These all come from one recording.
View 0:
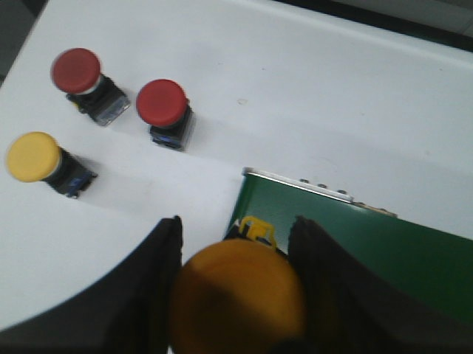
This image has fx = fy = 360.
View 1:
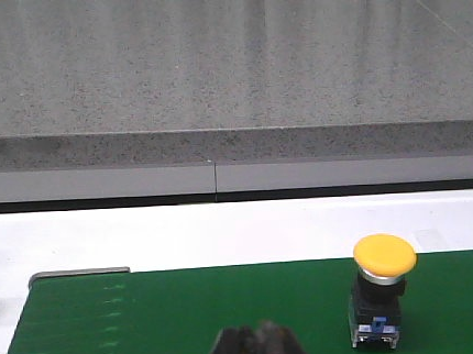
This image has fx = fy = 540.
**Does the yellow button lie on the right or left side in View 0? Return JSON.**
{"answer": "left"}

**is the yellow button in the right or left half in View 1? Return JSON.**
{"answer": "right"}

